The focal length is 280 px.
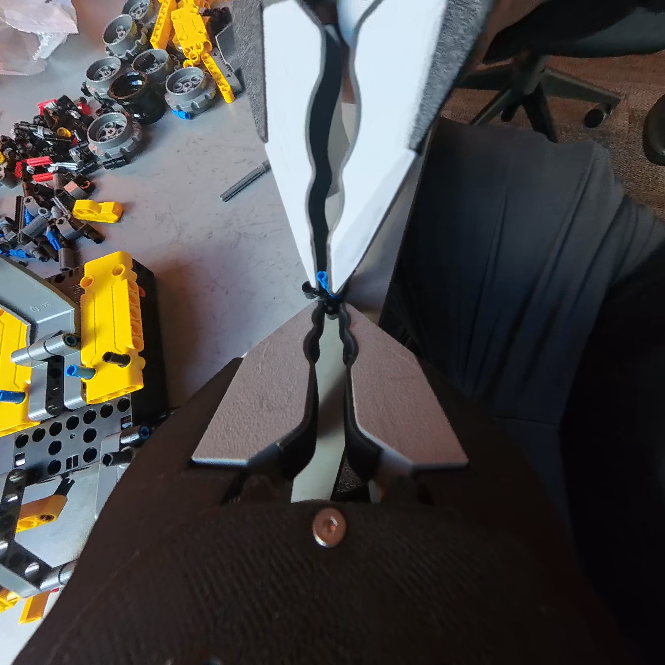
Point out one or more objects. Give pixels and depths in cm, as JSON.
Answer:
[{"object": "dark axle", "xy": [245, 182], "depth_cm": 18.7}, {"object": "blue pin", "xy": [321, 277], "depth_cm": 13.3}, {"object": "grey table", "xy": [201, 245], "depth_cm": 17.9}]

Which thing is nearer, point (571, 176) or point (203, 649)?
point (203, 649)

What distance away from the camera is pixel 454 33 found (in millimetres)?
81

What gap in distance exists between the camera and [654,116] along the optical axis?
8.96 inches

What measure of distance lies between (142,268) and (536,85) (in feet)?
3.80

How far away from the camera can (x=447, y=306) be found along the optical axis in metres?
0.24

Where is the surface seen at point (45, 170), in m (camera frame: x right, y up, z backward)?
(-0.219, 0.124, -0.213)

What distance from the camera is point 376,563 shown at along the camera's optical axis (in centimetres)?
4.5

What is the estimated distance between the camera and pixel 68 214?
194 millimetres

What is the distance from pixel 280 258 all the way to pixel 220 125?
5.15 inches

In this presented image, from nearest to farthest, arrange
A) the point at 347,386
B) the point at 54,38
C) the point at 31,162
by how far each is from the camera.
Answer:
1. the point at 347,386
2. the point at 31,162
3. the point at 54,38

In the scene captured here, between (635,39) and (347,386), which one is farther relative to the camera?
(635,39)

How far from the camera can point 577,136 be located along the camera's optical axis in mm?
980

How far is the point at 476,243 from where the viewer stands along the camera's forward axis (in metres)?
0.23

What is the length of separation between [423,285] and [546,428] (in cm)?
13.7

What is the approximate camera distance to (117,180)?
0.20 meters

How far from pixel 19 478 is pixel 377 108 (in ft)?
0.66

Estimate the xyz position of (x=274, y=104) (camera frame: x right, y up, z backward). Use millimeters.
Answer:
(-23, 89, -109)
